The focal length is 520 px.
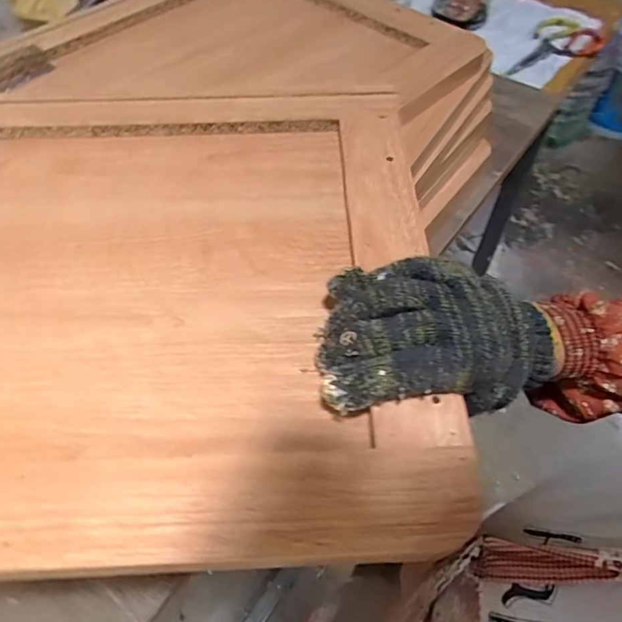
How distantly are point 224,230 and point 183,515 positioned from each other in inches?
7.96

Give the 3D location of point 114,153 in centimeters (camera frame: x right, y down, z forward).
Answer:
(-16.1, -12.9, 42.7)

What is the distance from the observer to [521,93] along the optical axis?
0.785m

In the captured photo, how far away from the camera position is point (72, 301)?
0.340 m

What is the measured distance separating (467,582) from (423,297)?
148 mm

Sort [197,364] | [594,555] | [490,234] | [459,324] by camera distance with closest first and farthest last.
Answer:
1. [594,555]
2. [459,324]
3. [197,364]
4. [490,234]

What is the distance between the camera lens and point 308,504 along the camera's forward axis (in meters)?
0.254

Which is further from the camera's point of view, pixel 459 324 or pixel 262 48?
pixel 262 48

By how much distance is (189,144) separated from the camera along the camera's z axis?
43.1cm

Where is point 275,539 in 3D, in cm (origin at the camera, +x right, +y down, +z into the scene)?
(-1.7, 10.8, 24.4)

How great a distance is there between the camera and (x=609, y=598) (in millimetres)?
207

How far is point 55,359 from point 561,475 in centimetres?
126.1

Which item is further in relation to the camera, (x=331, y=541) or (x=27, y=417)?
(x=27, y=417)

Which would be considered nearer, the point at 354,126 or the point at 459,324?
the point at 459,324

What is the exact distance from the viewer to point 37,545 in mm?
243

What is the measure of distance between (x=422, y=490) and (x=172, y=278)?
20.8cm

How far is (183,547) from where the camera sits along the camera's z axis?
24.4cm

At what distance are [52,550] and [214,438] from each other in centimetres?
9.0

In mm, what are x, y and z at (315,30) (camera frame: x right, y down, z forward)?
(5, -320, 590)

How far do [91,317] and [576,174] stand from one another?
2.001m

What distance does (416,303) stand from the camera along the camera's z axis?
294 millimetres

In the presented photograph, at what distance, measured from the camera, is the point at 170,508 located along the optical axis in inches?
10.00

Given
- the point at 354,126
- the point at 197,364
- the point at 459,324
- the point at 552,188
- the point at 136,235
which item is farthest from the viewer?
the point at 552,188
